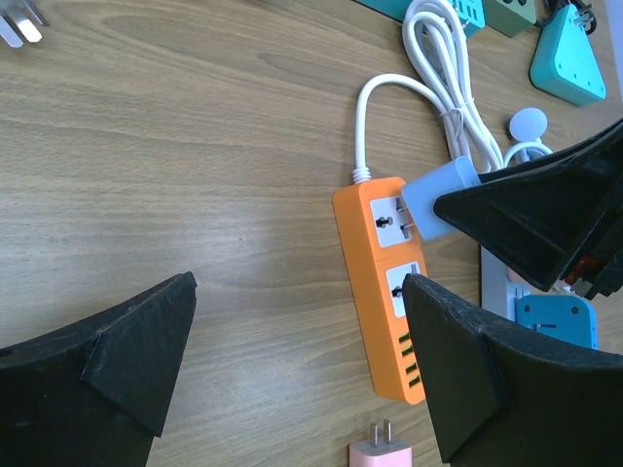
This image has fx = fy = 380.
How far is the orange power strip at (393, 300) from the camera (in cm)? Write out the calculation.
Physical span ≈ 15.5 cm
Edges: (366, 180), (416, 402)
Span in pixels = √((416 - 366)² + (402 - 180)²) = 228 px
Depth = focal length × physical span / span in pixels = 380 × 15.5 / 228 = 25.8 cm
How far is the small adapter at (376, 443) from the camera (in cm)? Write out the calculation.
Physical span ≈ 3.5 cm
Edges: (355, 443), (406, 443)
Span in pixels = 406 - 355 = 51 px
Depth = focal length × physical span / span in pixels = 380 × 3.5 / 51 = 26.1 cm
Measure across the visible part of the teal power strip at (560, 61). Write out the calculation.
Physical span ≈ 11.3 cm
Edges: (547, 25), (576, 104)
Span in pixels = √((576 - 547)² + (104 - 25)²) = 84 px
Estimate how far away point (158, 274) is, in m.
0.210
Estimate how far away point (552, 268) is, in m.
0.196
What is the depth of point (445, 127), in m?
0.355
